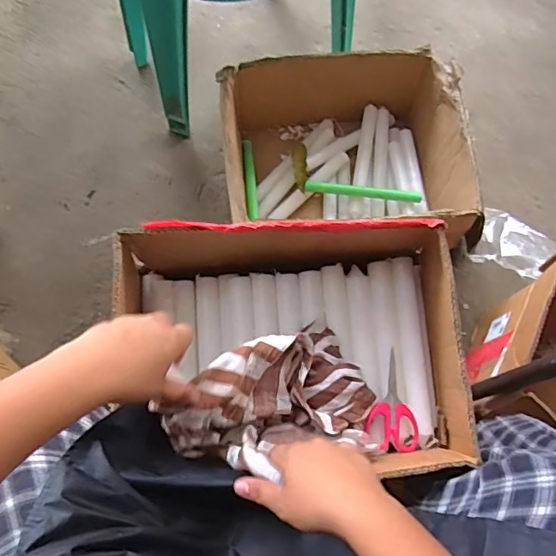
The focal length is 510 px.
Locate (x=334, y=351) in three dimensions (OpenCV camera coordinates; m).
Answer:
(0.065, 0.085, 0.593)

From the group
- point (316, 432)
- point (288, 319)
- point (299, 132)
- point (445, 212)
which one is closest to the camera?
point (316, 432)

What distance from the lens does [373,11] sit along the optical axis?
136.2 centimetres

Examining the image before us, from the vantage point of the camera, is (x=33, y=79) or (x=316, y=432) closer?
(x=316, y=432)

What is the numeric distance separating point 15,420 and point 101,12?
1.295 meters

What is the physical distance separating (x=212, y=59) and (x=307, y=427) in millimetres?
1027

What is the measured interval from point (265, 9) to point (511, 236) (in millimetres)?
882

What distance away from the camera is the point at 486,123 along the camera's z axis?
1.221 meters

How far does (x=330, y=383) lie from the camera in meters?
0.566

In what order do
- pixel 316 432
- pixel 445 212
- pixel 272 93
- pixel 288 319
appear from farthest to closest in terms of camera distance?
1. pixel 272 93
2. pixel 445 212
3. pixel 288 319
4. pixel 316 432

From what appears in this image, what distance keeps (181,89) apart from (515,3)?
3.155ft

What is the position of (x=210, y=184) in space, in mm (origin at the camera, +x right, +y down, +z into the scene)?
(-154, -212, 1163)

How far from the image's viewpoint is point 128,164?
1.163m

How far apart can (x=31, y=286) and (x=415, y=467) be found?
0.893 meters

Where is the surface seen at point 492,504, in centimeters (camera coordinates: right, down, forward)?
(17.9, 19.0, 42.8)

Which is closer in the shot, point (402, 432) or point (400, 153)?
point (402, 432)

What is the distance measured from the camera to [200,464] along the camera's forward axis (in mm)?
515

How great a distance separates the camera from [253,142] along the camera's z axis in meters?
1.207

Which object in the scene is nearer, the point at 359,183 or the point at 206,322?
the point at 206,322

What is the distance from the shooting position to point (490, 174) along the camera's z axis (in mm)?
1184

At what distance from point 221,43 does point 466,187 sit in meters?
0.722

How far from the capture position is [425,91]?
1.080m

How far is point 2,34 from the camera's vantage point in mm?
1294
